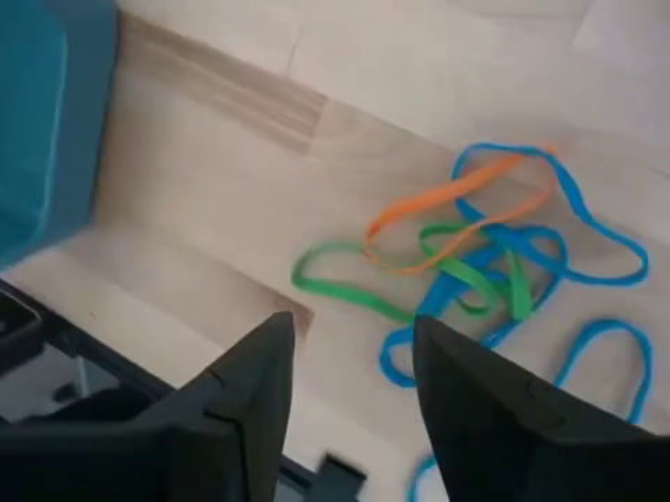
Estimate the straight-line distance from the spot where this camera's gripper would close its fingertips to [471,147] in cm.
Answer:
10.2

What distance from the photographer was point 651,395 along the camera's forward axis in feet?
0.602

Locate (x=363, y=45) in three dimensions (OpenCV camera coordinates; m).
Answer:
(0.011, -0.081, 0.179)

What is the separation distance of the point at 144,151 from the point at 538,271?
190 mm

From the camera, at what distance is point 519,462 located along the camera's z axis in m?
0.063

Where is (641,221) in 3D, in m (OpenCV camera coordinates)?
(0.111, -0.011, 0.168)

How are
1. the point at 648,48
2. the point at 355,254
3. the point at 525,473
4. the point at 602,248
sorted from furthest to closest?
1. the point at 355,254
2. the point at 602,248
3. the point at 648,48
4. the point at 525,473

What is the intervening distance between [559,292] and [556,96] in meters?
0.075

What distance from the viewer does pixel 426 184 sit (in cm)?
18.7

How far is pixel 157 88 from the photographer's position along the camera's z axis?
211mm

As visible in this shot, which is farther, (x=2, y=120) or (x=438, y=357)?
(x=2, y=120)

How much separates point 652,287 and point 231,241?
0.585ft

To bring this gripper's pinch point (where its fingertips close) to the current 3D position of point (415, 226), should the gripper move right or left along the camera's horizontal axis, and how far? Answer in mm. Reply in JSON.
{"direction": "right", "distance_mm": 28}

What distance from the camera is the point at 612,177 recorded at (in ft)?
0.547

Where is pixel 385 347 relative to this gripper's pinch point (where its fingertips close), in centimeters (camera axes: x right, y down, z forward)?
(1.8, 2.6, 10.0)

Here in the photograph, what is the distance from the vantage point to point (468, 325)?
195 millimetres

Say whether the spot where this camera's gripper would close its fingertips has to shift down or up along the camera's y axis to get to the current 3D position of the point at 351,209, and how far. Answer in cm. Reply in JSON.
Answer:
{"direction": "up", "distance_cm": 3.7}

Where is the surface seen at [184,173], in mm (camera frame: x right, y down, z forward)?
(-74, -38, 220)

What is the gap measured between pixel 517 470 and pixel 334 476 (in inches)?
7.73

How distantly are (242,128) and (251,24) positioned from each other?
0.044 m

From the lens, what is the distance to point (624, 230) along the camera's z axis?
170 millimetres

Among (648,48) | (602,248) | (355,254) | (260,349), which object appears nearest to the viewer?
(260,349)

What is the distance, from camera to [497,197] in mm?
180

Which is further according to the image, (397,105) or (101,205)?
(101,205)

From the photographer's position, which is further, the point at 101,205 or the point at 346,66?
the point at 101,205

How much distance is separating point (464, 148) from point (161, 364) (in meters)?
0.204

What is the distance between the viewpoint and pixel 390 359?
0.212m
